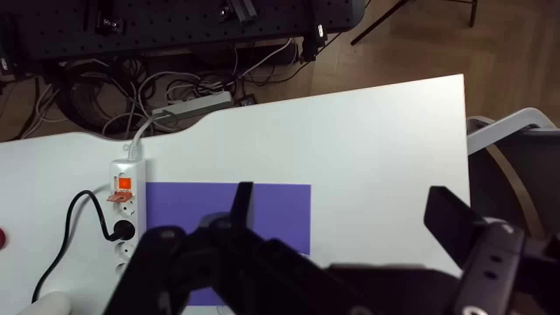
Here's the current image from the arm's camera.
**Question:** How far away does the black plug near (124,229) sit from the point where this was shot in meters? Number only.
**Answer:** 0.572

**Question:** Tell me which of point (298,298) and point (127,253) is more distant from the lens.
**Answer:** point (127,253)

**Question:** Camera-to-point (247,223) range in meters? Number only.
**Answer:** 0.130

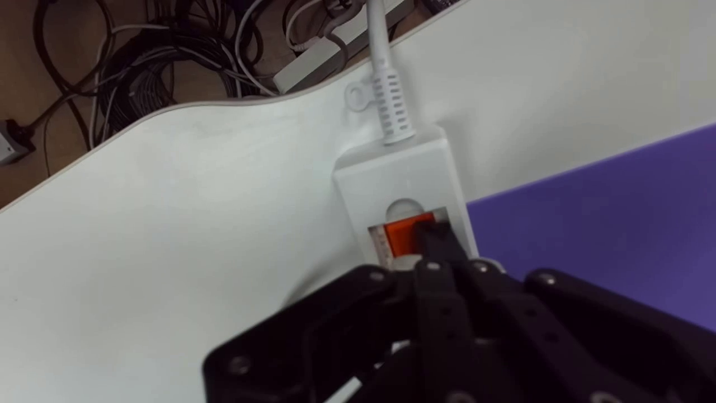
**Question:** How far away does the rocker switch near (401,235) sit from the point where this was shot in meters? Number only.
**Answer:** 0.164

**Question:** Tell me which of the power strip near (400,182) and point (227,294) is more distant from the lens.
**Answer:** point (227,294)

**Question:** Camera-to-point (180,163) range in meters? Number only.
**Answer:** 0.200

